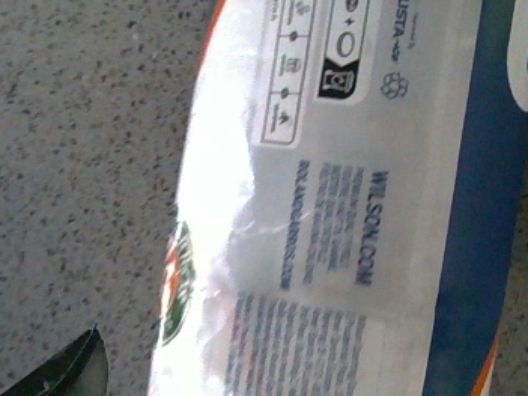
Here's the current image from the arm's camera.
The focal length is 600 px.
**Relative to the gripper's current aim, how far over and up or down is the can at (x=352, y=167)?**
right: 0.1 cm, then up: 2.7 cm

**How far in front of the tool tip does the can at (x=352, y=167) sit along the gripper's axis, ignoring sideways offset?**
1.4 cm

